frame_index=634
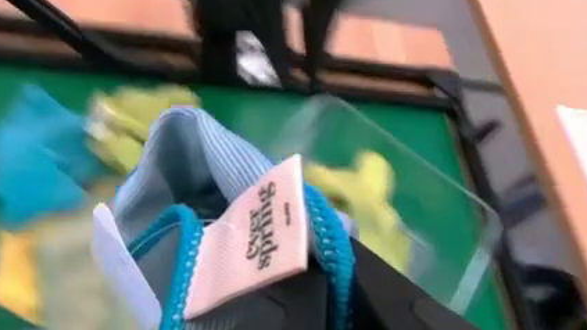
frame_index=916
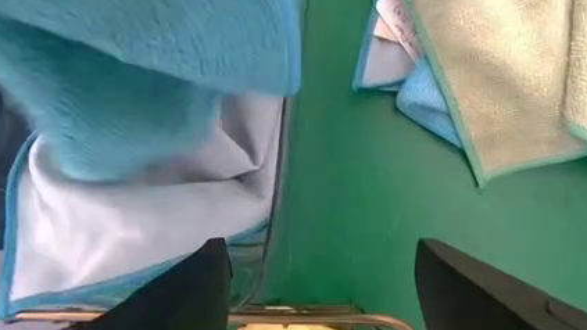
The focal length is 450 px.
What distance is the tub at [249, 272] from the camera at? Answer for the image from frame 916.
About 12 inches

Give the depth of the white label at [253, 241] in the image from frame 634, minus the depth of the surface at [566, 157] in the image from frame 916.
-7 inches

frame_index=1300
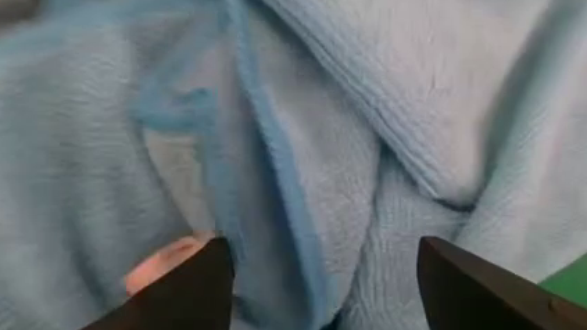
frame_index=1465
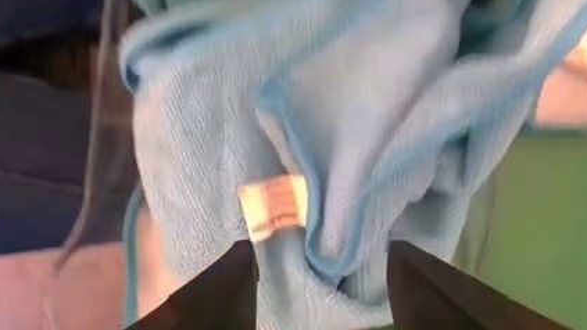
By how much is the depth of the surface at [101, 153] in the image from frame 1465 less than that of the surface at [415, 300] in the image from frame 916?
3 inches

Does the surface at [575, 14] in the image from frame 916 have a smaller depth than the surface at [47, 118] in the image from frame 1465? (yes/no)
Yes

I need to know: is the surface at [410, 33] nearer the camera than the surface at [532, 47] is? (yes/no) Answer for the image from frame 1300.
Yes

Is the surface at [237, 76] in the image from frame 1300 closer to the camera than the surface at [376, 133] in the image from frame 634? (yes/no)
Yes

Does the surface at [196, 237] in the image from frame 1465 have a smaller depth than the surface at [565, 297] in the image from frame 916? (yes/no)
Yes

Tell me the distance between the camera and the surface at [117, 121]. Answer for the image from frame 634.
About 19 inches

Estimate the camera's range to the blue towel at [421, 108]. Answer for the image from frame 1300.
About 5 inches

